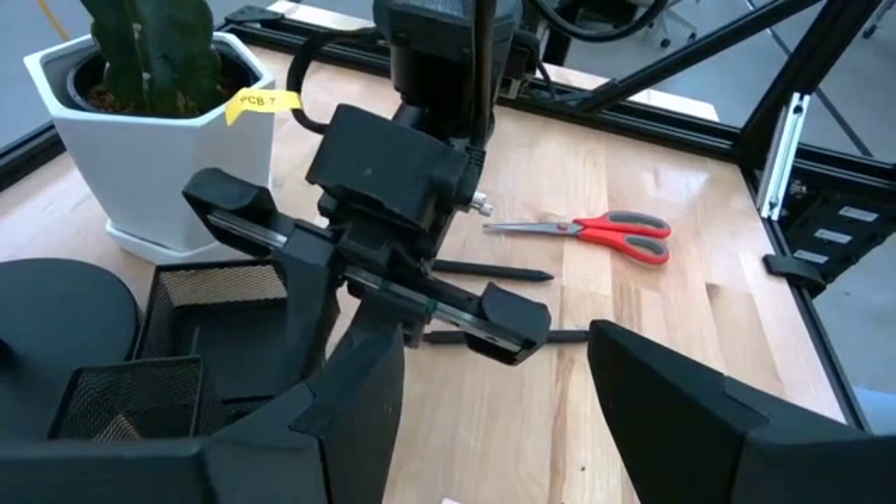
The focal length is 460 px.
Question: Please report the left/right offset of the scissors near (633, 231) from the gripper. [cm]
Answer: 17.2 cm right

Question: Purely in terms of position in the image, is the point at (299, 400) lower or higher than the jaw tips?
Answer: lower

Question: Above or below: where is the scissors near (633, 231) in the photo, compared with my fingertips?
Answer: above

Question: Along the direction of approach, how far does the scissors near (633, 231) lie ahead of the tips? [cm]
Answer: 34.3 cm

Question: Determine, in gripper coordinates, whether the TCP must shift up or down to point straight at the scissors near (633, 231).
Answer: down

